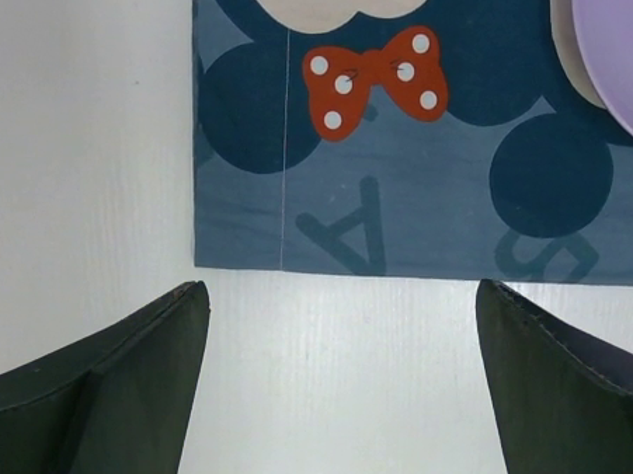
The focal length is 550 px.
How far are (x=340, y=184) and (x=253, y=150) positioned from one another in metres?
0.05

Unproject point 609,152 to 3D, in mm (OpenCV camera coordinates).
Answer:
(167, -49, 304)

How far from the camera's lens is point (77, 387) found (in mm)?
82

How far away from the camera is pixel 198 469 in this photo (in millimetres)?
347

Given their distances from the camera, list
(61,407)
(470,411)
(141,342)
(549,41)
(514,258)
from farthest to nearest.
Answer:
(470,411)
(514,258)
(549,41)
(141,342)
(61,407)

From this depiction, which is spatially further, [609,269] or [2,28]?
[609,269]

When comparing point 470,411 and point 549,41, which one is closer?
point 549,41

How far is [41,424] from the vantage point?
0.232 feet

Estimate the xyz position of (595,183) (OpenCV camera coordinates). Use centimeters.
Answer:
(16.1, -3.1, 30.8)

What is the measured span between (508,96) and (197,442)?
277mm

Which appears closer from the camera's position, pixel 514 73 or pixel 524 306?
pixel 524 306

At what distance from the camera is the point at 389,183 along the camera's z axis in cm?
30.8

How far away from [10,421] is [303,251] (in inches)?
9.99

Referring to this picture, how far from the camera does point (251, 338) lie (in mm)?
329

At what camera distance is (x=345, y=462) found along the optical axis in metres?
0.35

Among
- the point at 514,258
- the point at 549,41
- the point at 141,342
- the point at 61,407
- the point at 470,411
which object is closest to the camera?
the point at 61,407

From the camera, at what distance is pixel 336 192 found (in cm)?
30.9

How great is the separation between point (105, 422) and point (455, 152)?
255 millimetres

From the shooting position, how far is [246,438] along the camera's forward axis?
1.125 ft

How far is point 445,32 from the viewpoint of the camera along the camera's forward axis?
0.29 m

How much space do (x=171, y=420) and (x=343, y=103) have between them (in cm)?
21.5

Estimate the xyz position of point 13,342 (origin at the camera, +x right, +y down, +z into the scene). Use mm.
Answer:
(-179, 62, 329)

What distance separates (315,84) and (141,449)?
231 millimetres
